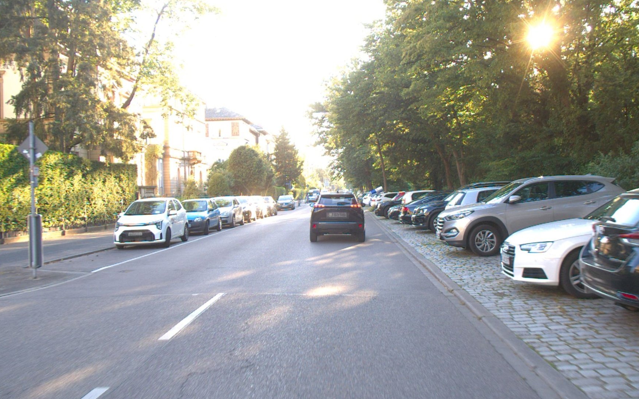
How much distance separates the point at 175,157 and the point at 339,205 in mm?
45407

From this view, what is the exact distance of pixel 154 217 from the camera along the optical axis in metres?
18.2

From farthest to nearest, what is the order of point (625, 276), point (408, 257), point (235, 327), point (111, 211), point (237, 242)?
point (111, 211), point (237, 242), point (408, 257), point (235, 327), point (625, 276)

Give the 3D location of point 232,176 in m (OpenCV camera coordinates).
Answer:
(-9.20, -2.32, 62.98)

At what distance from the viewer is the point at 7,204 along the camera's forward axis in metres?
20.2

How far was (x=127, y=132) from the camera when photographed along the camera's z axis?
26.9 metres

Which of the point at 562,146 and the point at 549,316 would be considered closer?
the point at 549,316

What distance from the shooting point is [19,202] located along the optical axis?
68.2 ft

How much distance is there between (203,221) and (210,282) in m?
13.2

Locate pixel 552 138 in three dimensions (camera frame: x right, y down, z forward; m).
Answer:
(9.65, -2.41, 24.48)

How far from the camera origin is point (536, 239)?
840 cm

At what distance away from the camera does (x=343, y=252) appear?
15637 millimetres

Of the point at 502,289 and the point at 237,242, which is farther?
the point at 237,242

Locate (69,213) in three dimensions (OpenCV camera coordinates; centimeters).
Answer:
(-1032, 55, 2453)

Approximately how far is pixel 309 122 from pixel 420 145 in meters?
36.5

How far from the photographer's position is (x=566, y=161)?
23807 mm

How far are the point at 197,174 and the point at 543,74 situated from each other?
51704 millimetres

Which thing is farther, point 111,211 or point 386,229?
point 111,211

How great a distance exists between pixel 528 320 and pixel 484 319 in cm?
51

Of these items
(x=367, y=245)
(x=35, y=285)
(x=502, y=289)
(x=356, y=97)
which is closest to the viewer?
(x=502, y=289)

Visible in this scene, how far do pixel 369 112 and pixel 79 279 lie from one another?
119 ft

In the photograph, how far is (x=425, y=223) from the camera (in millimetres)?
20981

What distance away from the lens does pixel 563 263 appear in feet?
26.3
